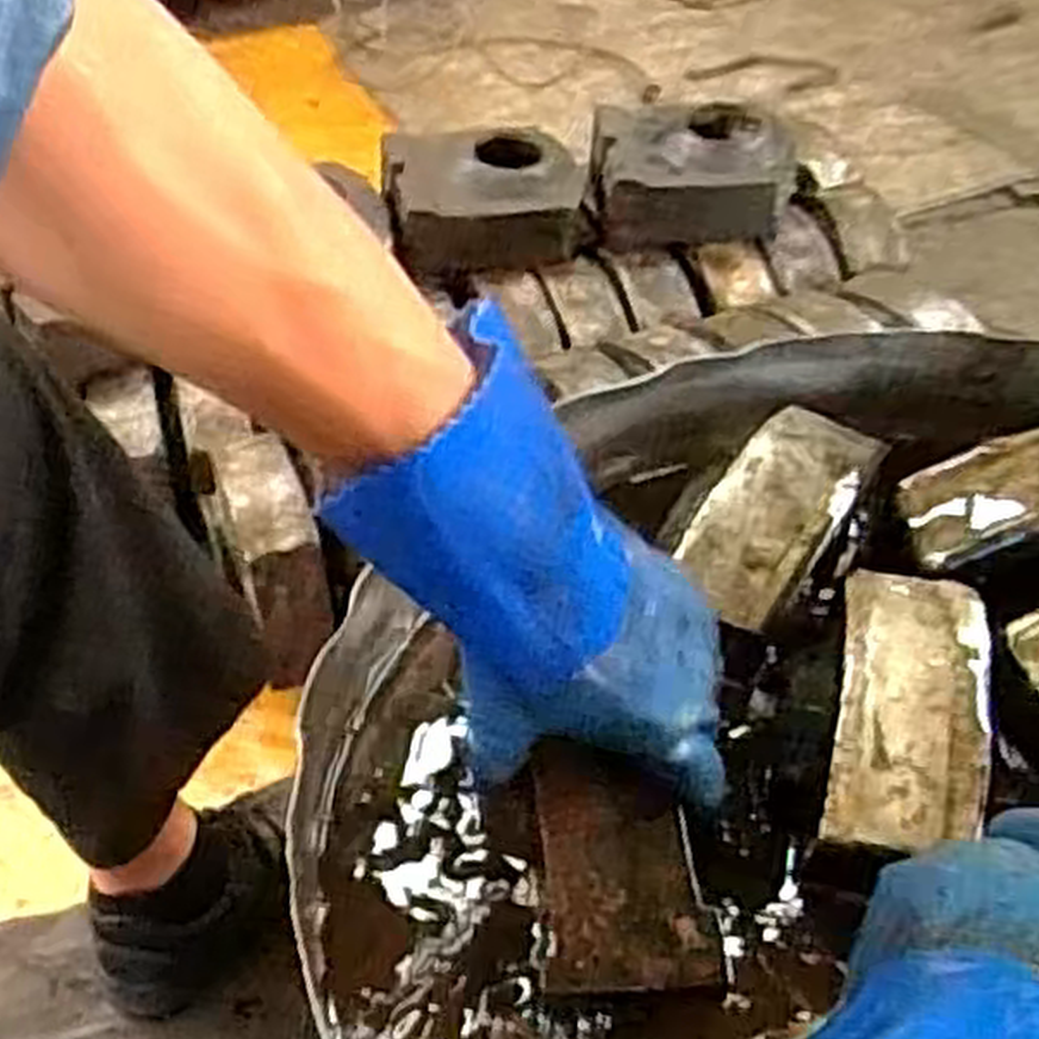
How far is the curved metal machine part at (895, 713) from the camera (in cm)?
51.4
